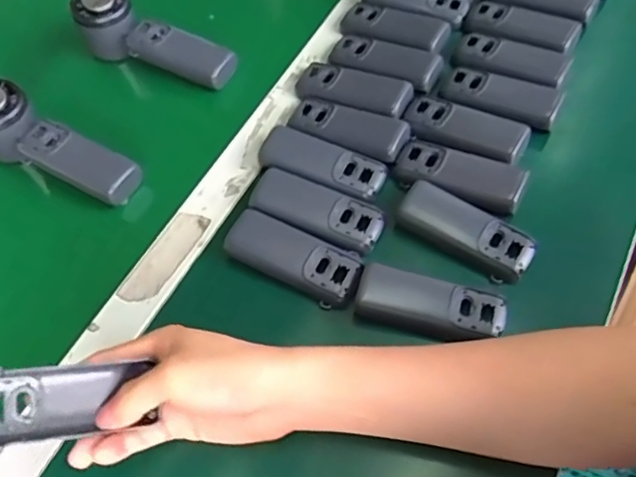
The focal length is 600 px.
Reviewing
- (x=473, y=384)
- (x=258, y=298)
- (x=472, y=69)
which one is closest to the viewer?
(x=473, y=384)

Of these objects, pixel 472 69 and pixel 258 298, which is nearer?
pixel 258 298

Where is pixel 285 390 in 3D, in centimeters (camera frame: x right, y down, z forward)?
(-1.9, 9.1, 36.0)

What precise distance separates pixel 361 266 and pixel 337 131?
131mm

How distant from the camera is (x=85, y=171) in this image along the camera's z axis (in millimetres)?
511

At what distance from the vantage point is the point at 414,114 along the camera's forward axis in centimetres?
51.4

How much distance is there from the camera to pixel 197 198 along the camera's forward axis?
51.5cm

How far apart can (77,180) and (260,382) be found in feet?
0.863

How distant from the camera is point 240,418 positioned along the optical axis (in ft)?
1.207

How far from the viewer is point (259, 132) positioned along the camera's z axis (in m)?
0.540

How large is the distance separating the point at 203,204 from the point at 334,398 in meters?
0.220

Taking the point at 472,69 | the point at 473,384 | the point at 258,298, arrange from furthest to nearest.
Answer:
the point at 472,69 > the point at 258,298 > the point at 473,384

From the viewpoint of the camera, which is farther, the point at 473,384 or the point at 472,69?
the point at 472,69

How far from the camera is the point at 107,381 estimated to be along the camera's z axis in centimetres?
37.5

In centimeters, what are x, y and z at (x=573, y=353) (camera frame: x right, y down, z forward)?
(15.1, 6.8, 34.7)

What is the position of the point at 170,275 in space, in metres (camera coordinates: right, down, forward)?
(-0.112, 0.029, 0.465)

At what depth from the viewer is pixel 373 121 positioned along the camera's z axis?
514 millimetres

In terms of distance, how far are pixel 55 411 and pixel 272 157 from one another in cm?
24.7

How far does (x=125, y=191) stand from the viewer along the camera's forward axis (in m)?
0.508

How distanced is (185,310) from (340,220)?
5.64 inches

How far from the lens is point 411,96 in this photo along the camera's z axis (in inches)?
20.75

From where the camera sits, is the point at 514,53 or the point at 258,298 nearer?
the point at 258,298

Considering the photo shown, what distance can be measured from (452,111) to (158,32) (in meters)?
0.287
